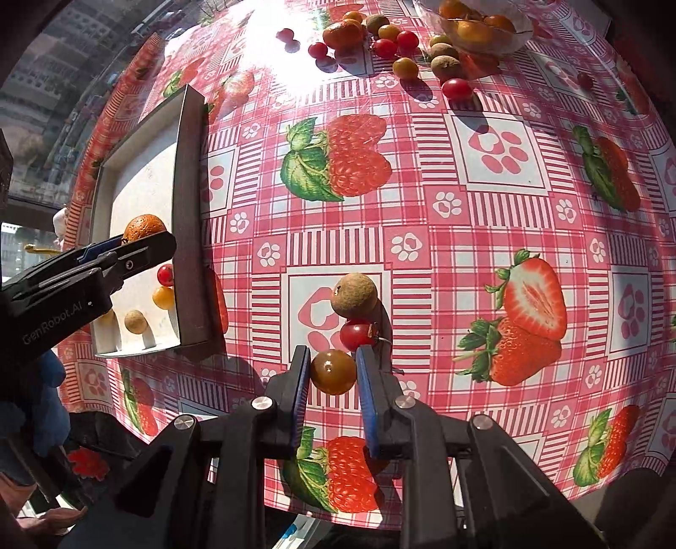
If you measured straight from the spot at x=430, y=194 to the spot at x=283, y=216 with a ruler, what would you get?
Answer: I'd say 4.2 in.
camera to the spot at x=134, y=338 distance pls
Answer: The camera is 9.3 in from the spot at x=134, y=338.
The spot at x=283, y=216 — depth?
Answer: Its depth is about 7.4 in.
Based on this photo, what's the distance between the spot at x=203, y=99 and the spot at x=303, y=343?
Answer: My estimate is 12.0 in.
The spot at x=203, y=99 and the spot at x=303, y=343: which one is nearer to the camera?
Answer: Should be the spot at x=303, y=343.
